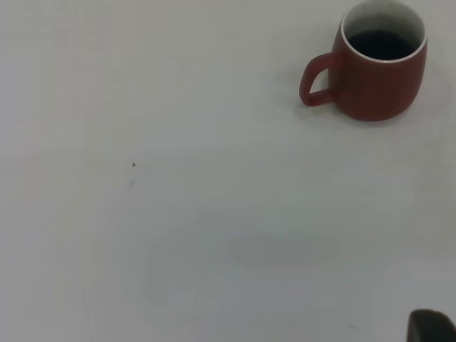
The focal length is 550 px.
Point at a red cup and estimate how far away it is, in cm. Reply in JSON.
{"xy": [378, 68], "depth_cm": 48.6}
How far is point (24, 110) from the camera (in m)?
0.566
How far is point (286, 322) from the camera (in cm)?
47.2
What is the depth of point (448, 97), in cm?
57.0
